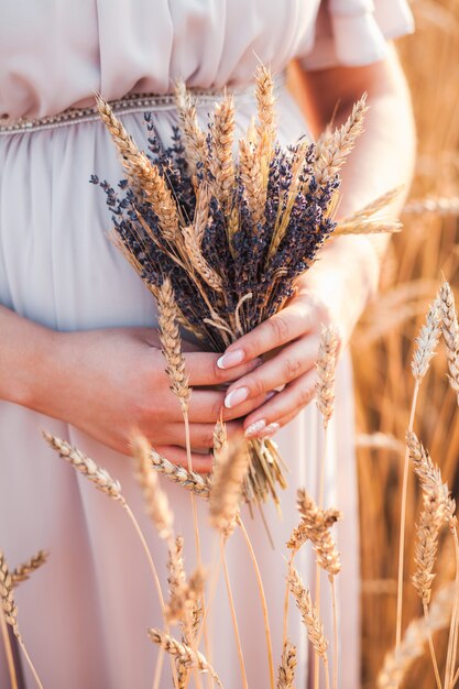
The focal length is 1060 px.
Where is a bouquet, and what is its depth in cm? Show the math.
Position in the image: (230, 222)
Opposite edges: (223, 97), (253, 500)
Size in the image = sqrt((253 - 223)^2 + (500 - 97)^2) = 404 px
True size ≈ 32.0 cm
Depth = focal length * true size / size in the image = 1060 * 32.0 / 404 = 84.0 cm
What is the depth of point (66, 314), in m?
0.960
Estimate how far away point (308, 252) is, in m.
0.845
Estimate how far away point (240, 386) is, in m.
0.875
